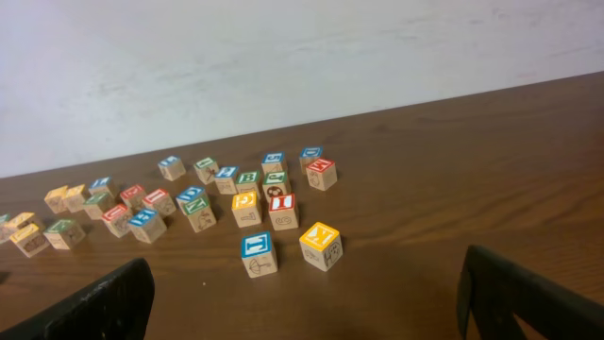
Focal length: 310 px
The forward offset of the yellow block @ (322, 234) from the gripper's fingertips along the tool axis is 6.9in.
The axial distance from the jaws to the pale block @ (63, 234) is 10.2in.
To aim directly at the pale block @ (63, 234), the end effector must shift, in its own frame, down.
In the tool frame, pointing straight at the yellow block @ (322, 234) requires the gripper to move down.
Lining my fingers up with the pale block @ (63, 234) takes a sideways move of 12.5in to the left.
